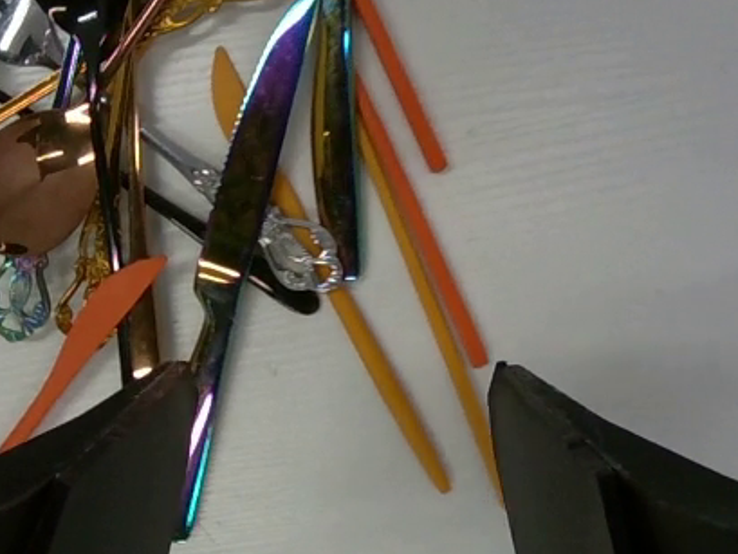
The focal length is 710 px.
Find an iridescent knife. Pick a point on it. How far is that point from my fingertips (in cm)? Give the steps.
Where the fingertips would meet: pixel (338, 380), depth ≈ 14.9 cm
Iridescent knife: pixel (255, 156), depth ≈ 25.4 cm
Forward = object depth - fingertip depth = 25.4 - 14.9 = 10.5 cm
Right of the fingertips ≈ -3.0 cm
Down from the fingertips ≈ -6.5 cm
Distance = √(forward² + right² + down²) = √(10.5² + (-3.0)² + (-6.5)²) = 12.7 cm
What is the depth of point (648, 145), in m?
0.259
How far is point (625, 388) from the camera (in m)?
0.272
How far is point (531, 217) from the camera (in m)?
0.264
